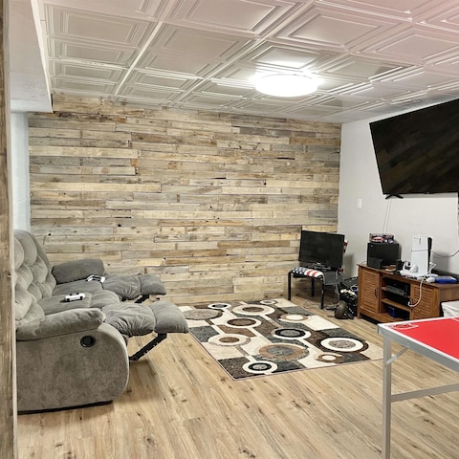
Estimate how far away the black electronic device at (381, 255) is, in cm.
548.8
